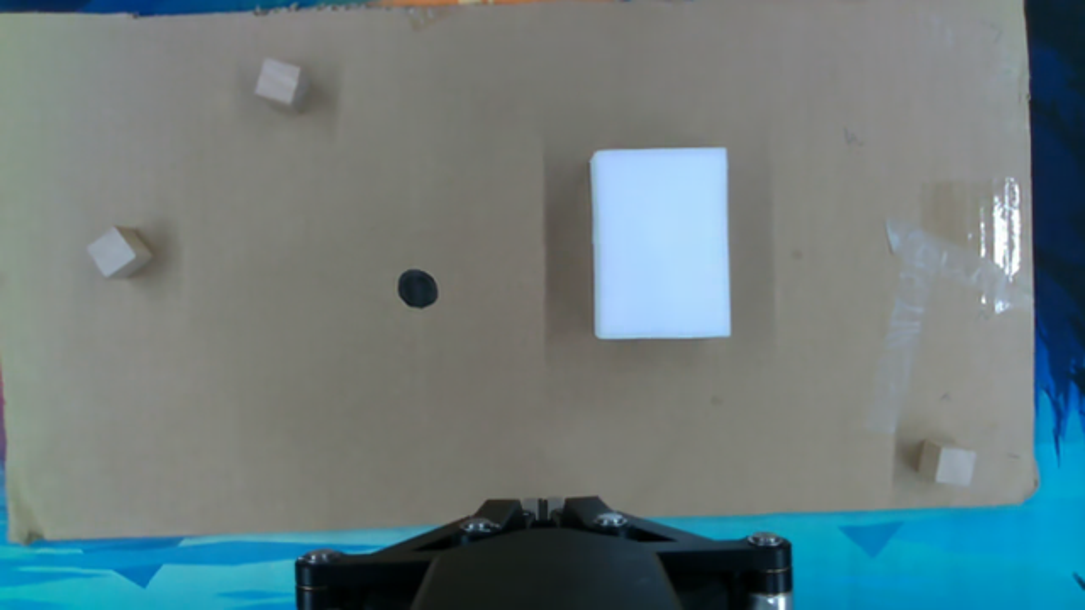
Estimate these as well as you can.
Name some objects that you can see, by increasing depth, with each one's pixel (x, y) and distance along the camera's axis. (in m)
white rectangular block: [662, 243]; 0.405 m
small wooden cube: [119, 253]; 0.406 m
small wooden cube: [282, 83]; 0.408 m
small wooden cube: [940, 463]; 0.426 m
black round disc: [417, 288]; 0.432 m

